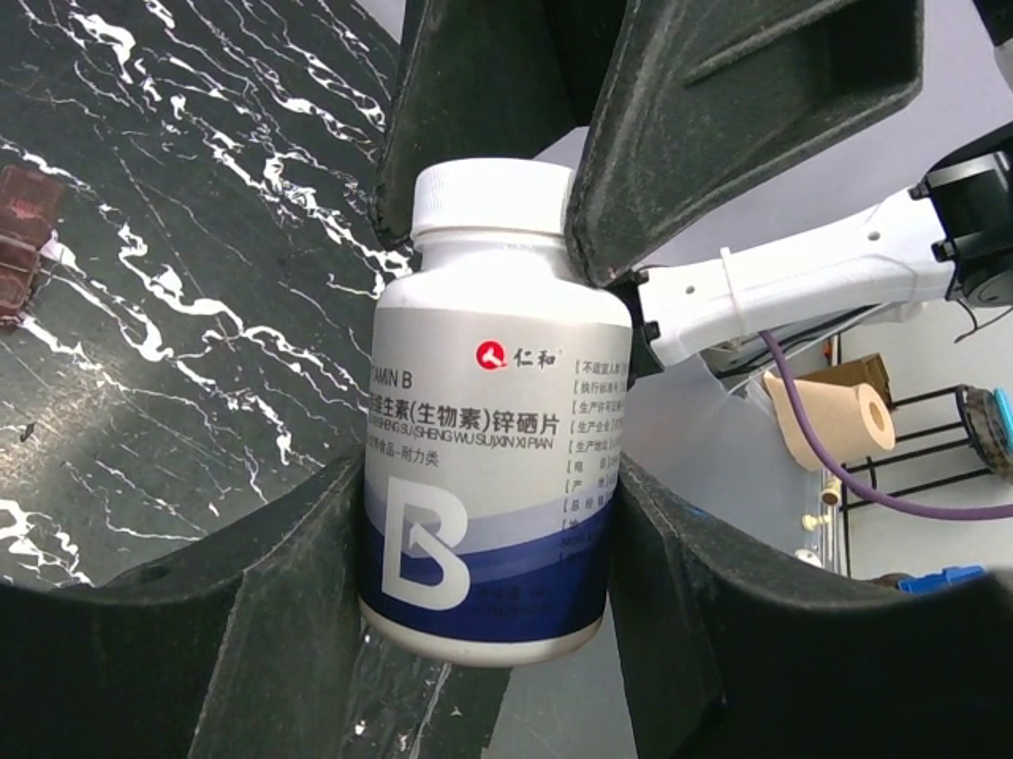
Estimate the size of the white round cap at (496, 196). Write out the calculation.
True span ≈ 2.8 cm
Edge pixels: (415, 197), (568, 196)
Apparent span = √((568 - 415)² + (197 - 196)²) = 153 px
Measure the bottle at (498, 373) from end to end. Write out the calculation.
True span ≈ 8.6 cm
Edge pixels: (472, 665), (518, 159)
Apparent span = √((518 - 472)² + (665 - 159)²) = 508 px
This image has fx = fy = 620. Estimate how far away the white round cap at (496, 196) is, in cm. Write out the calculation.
Depth = focal length · true span / apparent span = 620 · 2.8 / 153 = 11.3 cm
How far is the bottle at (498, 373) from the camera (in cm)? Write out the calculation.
Depth = focal length · true span / apparent span = 620 · 8.6 / 508 = 10.5 cm
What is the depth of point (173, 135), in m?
0.446
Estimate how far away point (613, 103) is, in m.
0.101
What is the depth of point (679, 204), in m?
0.112
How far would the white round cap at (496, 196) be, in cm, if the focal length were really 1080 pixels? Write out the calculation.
Depth = focal length · true span / apparent span = 1080 · 2.8 / 153 = 19.8 cm
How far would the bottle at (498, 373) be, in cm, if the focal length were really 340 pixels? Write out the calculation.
Depth = focal length · true span / apparent span = 340 · 8.6 / 508 = 5.8 cm
